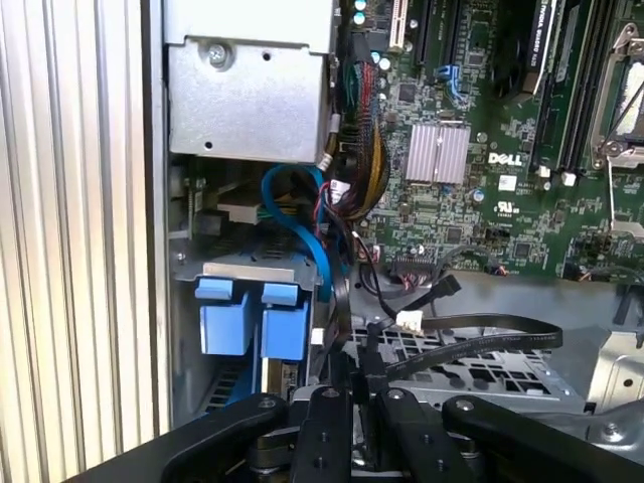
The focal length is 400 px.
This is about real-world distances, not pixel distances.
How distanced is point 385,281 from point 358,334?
0.164 ft

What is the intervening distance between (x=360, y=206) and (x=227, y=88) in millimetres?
118

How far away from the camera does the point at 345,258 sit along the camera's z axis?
0.251 metres

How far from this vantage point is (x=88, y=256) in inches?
13.96

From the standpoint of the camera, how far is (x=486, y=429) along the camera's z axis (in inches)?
3.76

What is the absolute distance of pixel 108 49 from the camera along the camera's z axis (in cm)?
31.3

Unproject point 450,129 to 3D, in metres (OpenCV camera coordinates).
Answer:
(0.094, -0.086, 0.292)

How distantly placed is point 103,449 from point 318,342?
0.302 metres

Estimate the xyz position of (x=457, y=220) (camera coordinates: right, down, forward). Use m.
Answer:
(0.108, -0.020, 0.318)

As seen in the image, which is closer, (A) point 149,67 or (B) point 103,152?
(A) point 149,67

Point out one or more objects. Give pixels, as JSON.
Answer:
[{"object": "flat wire", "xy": [485, 321]}]

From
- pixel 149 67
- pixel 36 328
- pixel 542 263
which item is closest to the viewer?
pixel 149 67

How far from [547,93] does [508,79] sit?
2.65 inches

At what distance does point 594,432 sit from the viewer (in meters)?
0.271

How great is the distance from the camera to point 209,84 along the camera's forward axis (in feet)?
0.528

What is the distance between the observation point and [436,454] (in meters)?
0.083

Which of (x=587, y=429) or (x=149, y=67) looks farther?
(x=587, y=429)

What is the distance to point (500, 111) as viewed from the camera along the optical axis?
0.296m
